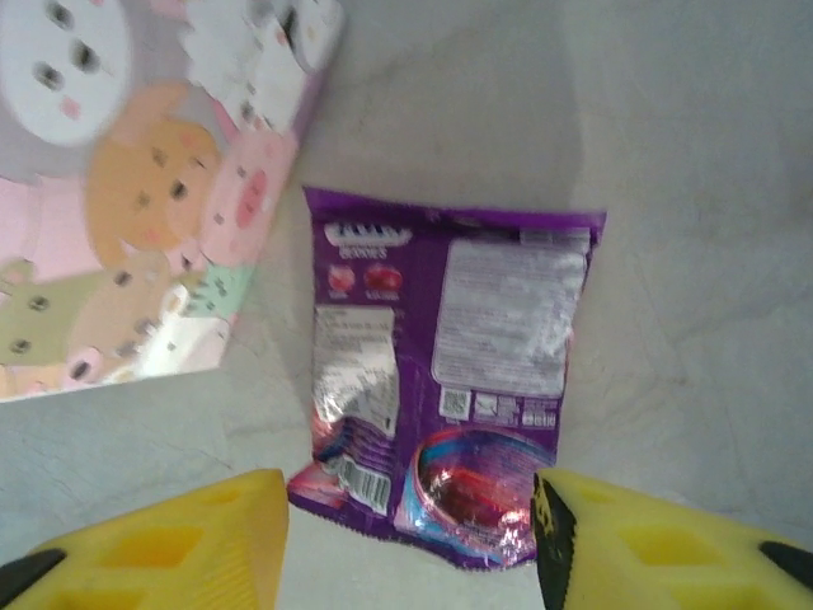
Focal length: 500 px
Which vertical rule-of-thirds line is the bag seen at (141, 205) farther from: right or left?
right
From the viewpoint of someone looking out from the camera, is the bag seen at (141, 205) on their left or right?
left
